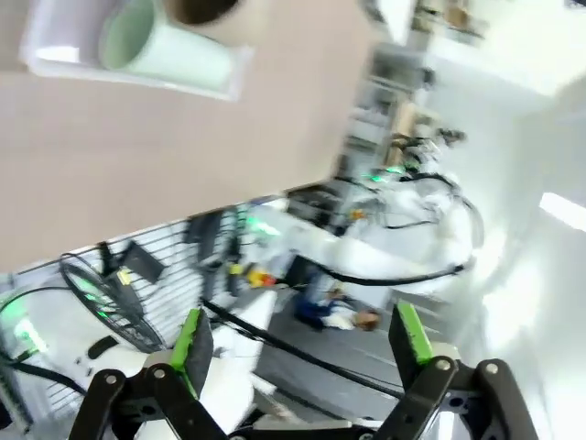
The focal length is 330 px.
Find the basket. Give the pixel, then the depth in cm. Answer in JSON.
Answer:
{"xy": [54, 54], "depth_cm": 24.1}

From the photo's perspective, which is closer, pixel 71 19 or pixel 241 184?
pixel 71 19

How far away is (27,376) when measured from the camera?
1.468 feet

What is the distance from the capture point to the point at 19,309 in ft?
1.337

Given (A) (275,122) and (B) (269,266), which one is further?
(B) (269,266)

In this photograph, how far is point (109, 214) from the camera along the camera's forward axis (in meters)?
0.406

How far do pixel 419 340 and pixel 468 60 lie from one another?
4.662m

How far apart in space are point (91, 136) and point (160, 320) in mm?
652

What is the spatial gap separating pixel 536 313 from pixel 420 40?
359.0 centimetres

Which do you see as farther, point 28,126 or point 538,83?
point 538,83

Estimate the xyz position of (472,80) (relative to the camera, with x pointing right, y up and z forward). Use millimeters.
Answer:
(2397, 1914, 3673)

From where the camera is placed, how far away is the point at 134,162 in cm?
41.1

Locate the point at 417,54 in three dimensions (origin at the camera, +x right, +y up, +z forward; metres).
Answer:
(1.665, 2.270, 3.830)

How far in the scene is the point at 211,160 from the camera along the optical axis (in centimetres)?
56.7

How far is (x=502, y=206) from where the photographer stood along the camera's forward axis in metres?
3.995

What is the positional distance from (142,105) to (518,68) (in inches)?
182.70

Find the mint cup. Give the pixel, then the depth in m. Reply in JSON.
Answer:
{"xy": [166, 47], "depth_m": 0.275}

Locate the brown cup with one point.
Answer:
(202, 10)

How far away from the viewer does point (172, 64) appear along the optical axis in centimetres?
30.5

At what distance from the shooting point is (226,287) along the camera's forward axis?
114.2 centimetres
